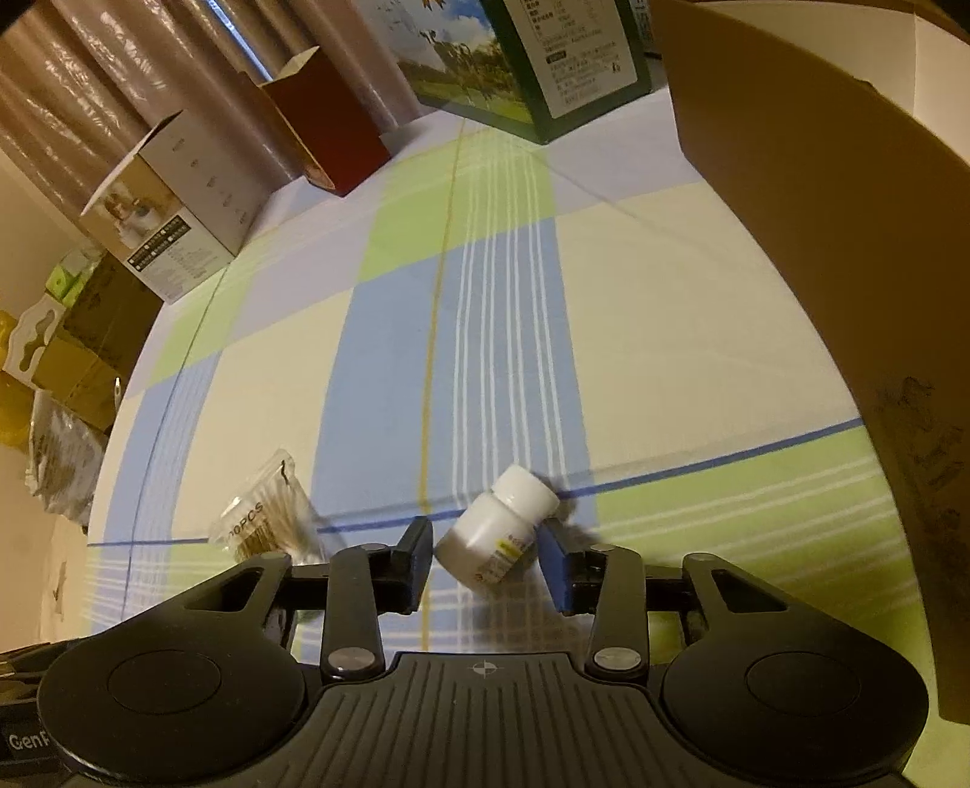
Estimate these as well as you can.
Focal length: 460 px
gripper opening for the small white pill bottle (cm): 3
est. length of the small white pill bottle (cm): 5
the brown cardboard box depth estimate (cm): 12
